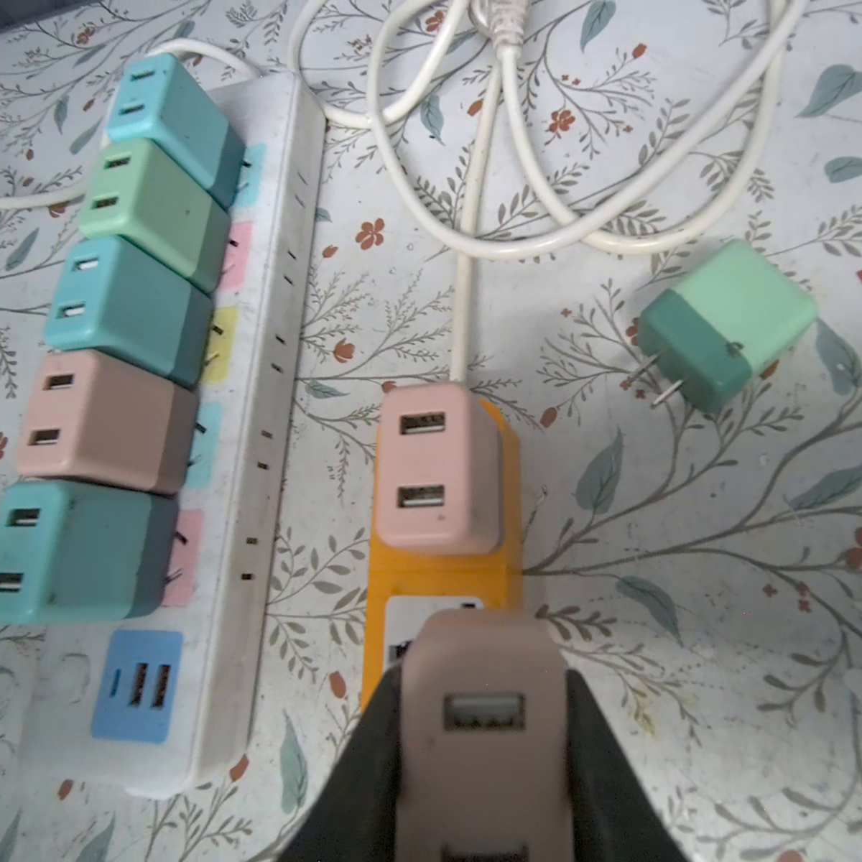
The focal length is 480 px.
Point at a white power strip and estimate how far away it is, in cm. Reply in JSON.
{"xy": [192, 713], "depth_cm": 16.9}
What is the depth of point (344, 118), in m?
0.27
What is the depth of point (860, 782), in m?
0.15
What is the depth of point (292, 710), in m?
0.19
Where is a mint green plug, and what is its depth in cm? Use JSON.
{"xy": [720, 325], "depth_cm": 16.8}
